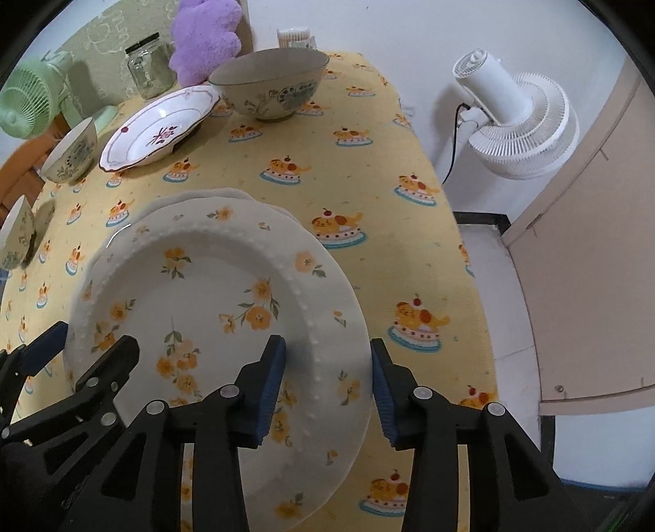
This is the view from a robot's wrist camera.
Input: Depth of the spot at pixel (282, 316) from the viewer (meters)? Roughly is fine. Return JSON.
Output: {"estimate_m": 0.13}
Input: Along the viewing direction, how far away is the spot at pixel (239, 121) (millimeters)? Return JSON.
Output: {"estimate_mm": 243}
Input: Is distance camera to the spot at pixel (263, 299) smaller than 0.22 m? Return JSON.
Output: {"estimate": true}
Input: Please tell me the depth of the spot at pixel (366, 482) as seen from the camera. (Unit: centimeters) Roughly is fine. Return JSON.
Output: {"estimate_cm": 12}
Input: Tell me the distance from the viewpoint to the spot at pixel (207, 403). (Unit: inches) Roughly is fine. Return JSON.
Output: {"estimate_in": 3}
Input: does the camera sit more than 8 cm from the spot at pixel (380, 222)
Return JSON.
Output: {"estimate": true}
